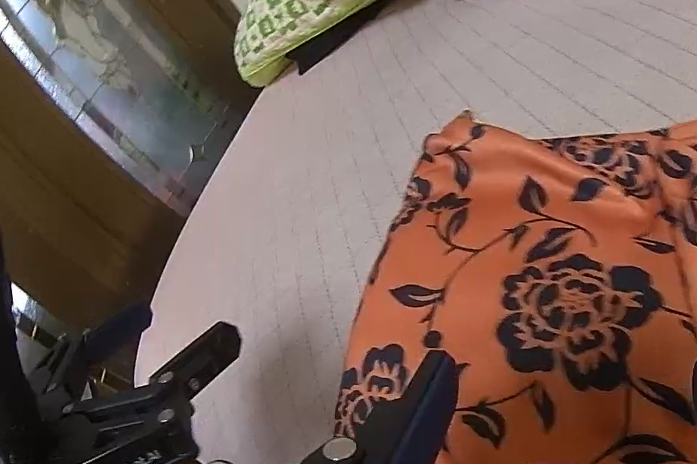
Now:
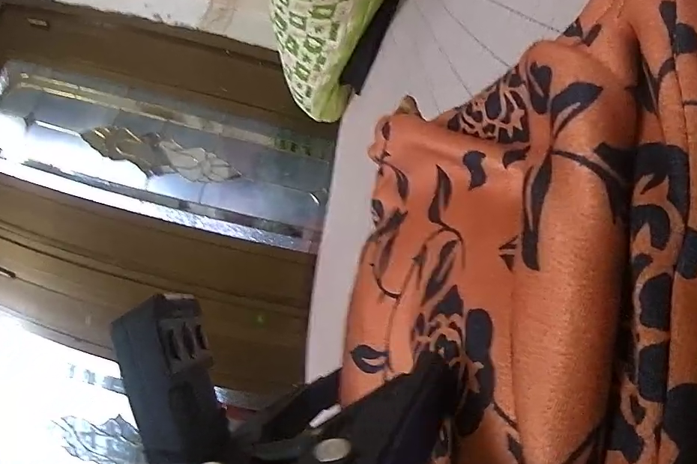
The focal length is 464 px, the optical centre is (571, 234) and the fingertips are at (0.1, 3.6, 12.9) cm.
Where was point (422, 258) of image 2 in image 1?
[519, 231]
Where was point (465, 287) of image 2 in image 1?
[599, 257]
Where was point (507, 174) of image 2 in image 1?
[624, 202]
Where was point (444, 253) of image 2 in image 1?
[554, 234]
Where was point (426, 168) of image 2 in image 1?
[511, 173]
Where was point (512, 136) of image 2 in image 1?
[619, 180]
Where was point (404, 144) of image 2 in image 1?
[500, 149]
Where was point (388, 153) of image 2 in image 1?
[469, 148]
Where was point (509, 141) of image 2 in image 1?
[621, 182]
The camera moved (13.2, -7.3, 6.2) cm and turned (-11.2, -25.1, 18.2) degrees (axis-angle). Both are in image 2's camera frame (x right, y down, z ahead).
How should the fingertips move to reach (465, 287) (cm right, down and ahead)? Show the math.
Match in image 1: (599, 257)
Lens distortion: small
Without the rotation = (599, 257) rotated by (11.2, 25.1, -18.2) degrees = (813, 115)
Disparity in x = 813 - 465 = 348 px
Pixels from centre = 813 - 571 = 242 px
Depth = (focal length × move right - pixels from centre × move ahead) / disparity = (464 × 13.2 - 242 × 6.2) / 348 = (6124.8 - 1500.4) / 348 = 4624.4 / 348 = 13.3 cm
Right of the camera = (x - centre x) × depth / focal length = (465 - 571) × 13.3 / 464 = -3.0 cm
Down from the camera = (y - centre y) × depth / focal length = (287 - 234) × 13.3 / 464 = 1.5 cm
Offset = (right, down, depth) - fingertips = (-3.0, 1.5, 13.3) - (0.1, 3.6, 12.9) = (-3.1, -2.1, 0.4) cm
Between the fingers? no
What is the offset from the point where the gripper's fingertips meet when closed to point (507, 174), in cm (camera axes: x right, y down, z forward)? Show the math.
Match in image 1: (624, 202)
Lens distortion: small
Without the rotation = (624, 202) rotated by (11.2, 25.1, -18.2) degrees = (828, 40)
Disparity in x = 828 - 507 = 321 px
Pixels from centre = 828 - 571 = 257 px
Depth = (focal length × move right - pixels from centre × move ahead) / disparity = (464 × 13.2 - 257 × 6.2) / 321 = (6124.8 - 1593.4) / 321 = 4531.4 / 321 = 14.1 cm
Right of the camera = (x - centre x) × depth / focal length = (507 - 571) × 14.1 / 464 = -1.9 cm
Down from the camera = (y - centre y) × depth / focal length = (174 - 234) × 14.1 / 464 = -1.8 cm
Offset = (right, down, depth) - fingertips = (-1.9, -1.8, 14.1) - (0.1, 3.6, 12.9) = (-2.0, -5.4, 1.2) cm
Between the fingers? no
